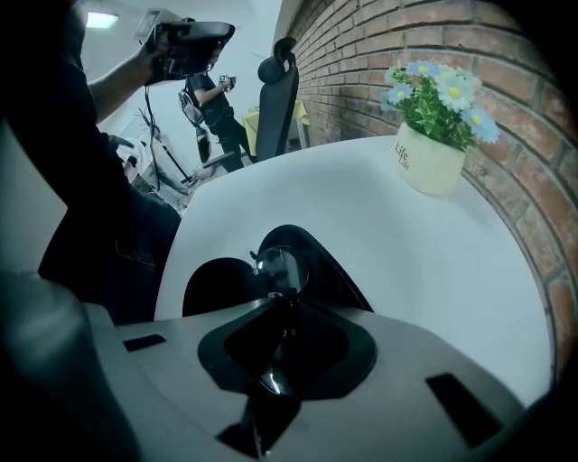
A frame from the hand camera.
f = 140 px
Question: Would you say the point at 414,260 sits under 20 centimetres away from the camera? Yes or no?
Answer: Yes.

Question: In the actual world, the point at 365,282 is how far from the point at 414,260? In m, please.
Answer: Roughly 0.063 metres.

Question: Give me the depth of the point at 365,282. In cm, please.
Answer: Roughly 11.7 centimetres.

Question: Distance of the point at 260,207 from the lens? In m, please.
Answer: Roughly 0.209 metres.

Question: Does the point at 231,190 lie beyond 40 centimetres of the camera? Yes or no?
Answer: No.

